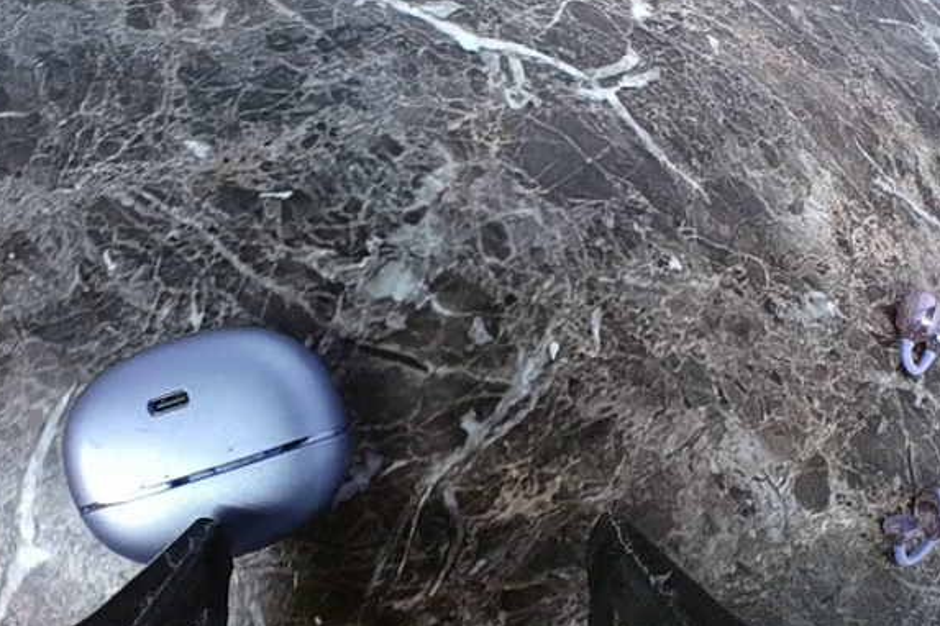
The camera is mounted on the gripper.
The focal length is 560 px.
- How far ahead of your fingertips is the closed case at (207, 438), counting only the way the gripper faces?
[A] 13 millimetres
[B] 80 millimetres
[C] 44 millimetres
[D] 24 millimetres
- A
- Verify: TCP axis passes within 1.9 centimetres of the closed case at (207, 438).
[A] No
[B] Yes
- A
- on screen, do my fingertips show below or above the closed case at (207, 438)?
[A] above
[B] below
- B
